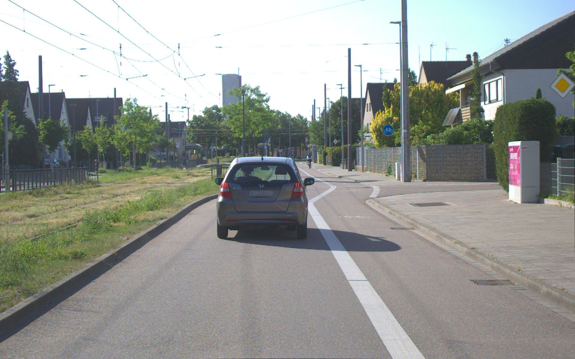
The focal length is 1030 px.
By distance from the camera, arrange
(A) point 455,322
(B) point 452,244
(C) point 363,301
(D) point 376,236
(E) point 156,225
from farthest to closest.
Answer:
(E) point 156,225 → (D) point 376,236 → (B) point 452,244 → (C) point 363,301 → (A) point 455,322

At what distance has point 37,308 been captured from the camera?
9856 millimetres

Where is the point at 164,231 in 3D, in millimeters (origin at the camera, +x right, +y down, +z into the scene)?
(-2347, 1078, 19881)

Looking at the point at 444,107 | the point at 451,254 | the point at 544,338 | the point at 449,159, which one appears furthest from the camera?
the point at 444,107

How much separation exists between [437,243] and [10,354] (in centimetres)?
1142

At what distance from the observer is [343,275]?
44.9 ft

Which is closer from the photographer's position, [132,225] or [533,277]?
[533,277]

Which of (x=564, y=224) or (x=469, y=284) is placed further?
(x=564, y=224)

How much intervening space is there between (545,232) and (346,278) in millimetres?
6751

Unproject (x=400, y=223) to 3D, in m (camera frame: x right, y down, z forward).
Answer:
(2.64, 1.09, 23.54)

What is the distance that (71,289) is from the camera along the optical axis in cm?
1133

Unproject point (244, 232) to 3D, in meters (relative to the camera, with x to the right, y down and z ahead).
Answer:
(-0.74, 1.00, 18.45)

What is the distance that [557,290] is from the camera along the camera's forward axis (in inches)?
454

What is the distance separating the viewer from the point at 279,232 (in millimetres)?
18651

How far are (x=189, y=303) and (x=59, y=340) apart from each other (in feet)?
7.94

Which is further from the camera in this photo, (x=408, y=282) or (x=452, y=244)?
(x=452, y=244)

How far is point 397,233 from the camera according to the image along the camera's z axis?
67.7ft

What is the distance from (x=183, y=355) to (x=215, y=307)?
2661 millimetres

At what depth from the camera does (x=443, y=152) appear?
174 ft

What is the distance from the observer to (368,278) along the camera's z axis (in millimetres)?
13334

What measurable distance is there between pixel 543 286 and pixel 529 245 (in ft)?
15.9

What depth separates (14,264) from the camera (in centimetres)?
1056

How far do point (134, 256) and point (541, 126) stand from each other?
51.9 feet
